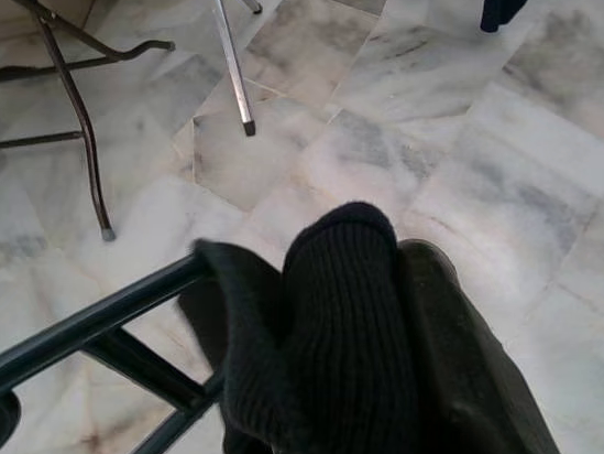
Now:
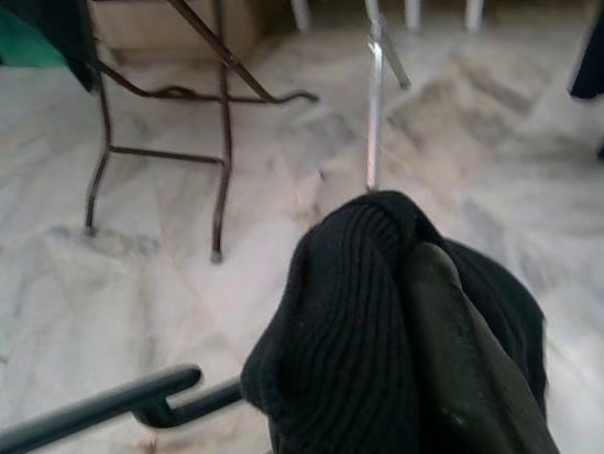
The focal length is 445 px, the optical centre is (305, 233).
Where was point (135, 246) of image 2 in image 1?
[18, 249]
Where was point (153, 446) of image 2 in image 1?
[95, 437]
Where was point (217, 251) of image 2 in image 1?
[107, 229]
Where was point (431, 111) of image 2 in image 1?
[289, 31]
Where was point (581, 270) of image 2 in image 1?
[455, 148]
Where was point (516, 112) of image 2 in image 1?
[370, 14]
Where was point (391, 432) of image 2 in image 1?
on the gripper
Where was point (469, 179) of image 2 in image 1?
[339, 89]
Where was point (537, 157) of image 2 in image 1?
[396, 52]
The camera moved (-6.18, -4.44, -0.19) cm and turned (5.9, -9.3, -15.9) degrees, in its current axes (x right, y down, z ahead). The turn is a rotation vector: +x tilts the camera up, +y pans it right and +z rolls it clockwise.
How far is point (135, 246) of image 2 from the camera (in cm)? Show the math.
Match in image 1: (18, 249)
Lens distortion: small
Corrected for the turn = (18, 249) rotated by (-5.9, 9.3, 15.9) degrees = (110, 228)
Parallax in x = 110 - 135 = -25 px
Pixels from centre = 110 - 305 = -195 px
Depth = (focal length * move right - pixels from centre * move ahead) / parallax = (445 * (-6.18) - (-195) * (-0.19)) / (-25) = (-2750.1 - 37.05) / (-25) = -2787.15 / (-25) = 111.5 cm
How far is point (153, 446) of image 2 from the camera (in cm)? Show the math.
Match in image 1: (95, 437)
Lens distortion: small
Corrected for the turn = (95, 437) rotated by (-5.9, 9.3, 15.9) degrees = (118, 422)
Parallax in x = 118 - 153 = -35 px
Pixels from centre = 118 - 305 = -187 px
Depth = (focal length * move right - pixels from centre * move ahead) / parallax = (445 * (-6.18) - (-187) * (-0.19)) / (-35) = (-2750.1 - 35.53) / (-35) = -2785.63 / (-35) = 79.6 cm
